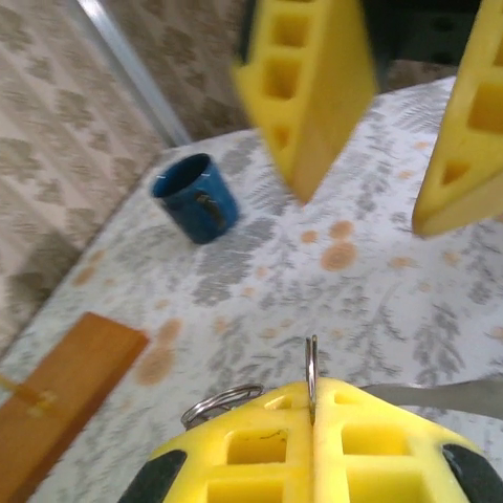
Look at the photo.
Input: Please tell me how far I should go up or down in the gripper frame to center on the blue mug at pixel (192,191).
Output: down by 0.072 meters
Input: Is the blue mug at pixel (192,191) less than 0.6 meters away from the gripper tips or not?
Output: yes
